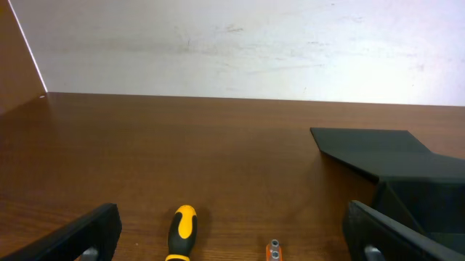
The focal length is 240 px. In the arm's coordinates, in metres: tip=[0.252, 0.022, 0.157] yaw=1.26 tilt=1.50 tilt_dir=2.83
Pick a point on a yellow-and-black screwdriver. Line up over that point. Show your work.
Yellow-and-black screwdriver: at (183, 228)
Going straight down, the gripper lands: below the picture
Error right in the picture ≈ -0.050 m
Error up in the picture ≈ 0.097 m
Picture right, in the arm's axes = (cos(yaw), sin(yaw)) = (cos(1.26), sin(1.26)) = (0.306, 0.952)
Picture up, in the arm's axes = (-sin(yaw), cos(yaw)) = (-0.952, 0.306)
Move = error right × picture right + error up × picture up = -0.050 × (0.306, 0.952) + 0.097 × (-0.952, 0.306) = (-0.108, -0.018) m
New position = tip + move = (0.252, 0.022) + (-0.108, -0.018) = (0.144, 0.004) m
Length of the move = √((-0.108)² + (-0.018)²) = 0.109 m
Lined up before moving (within 0.02 m)? 0.109 ≥ 0.02, so no
